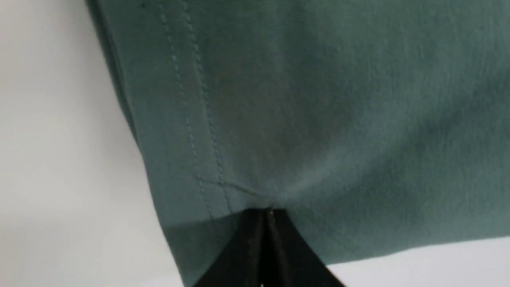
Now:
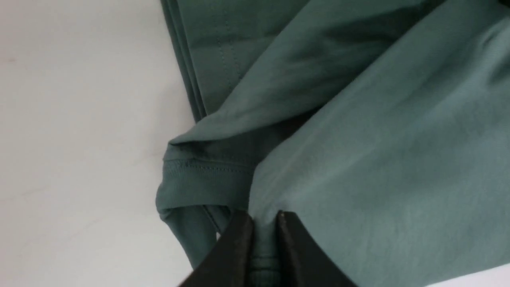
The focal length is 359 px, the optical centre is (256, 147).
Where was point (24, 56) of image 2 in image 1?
out of view
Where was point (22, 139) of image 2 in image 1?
out of view
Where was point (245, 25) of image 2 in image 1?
out of view
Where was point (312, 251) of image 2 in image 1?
on the gripper
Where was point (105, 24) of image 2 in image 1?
out of view
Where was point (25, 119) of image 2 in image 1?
out of view
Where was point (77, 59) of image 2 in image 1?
out of view
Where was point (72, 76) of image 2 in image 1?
out of view
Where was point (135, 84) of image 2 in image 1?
out of view
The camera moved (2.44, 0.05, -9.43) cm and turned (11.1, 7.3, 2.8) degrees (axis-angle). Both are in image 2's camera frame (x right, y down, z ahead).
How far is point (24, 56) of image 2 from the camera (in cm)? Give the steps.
Match in image 1: out of view, so can't triangulate
Depth ≈ 18.0 cm
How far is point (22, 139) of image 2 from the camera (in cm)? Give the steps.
Match in image 1: out of view, so can't triangulate
Depth ≈ 18.9 cm
